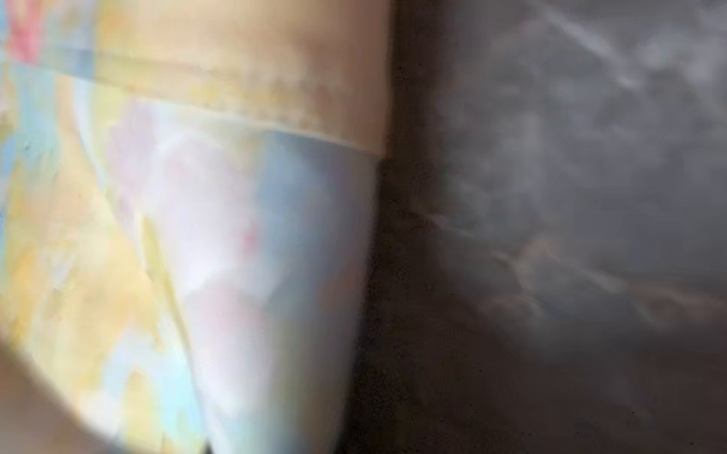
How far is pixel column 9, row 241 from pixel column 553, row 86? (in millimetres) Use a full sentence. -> The distance of pixel column 9, row 241 from pixel column 553, row 86 is about 150 millimetres.
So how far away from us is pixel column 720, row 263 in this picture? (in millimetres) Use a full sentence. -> The depth of pixel column 720, row 263 is 69 millimetres.
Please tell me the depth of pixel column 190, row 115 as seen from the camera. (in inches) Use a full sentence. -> Along the camera's viewing axis, pixel column 190, row 115 is 3.1 inches out.
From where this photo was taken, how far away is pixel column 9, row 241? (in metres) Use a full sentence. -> Pixel column 9, row 241 has a depth from the camera of 0.155 metres.
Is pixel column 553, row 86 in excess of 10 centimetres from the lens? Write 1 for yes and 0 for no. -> 0
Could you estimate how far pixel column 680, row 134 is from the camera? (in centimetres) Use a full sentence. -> Pixel column 680, row 134 lies at roughly 7.1 centimetres from the camera.
